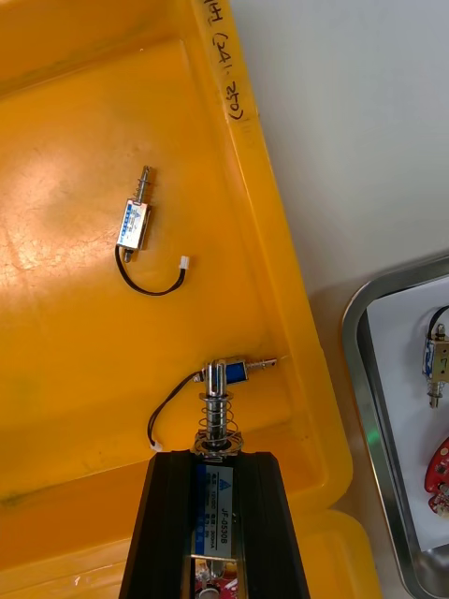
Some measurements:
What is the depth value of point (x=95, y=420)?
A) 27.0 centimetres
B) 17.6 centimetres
A) 27.0 centimetres
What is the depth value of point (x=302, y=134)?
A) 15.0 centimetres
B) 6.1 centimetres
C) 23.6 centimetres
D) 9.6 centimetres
C) 23.6 centimetres
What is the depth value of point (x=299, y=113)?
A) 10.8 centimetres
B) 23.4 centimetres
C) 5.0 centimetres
B) 23.4 centimetres
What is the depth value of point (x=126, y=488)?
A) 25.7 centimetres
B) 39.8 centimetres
A) 25.7 centimetres
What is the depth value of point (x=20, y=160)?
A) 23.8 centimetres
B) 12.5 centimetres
A) 23.8 centimetres
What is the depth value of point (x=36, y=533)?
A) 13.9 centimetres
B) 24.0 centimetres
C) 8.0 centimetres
B) 24.0 centimetres
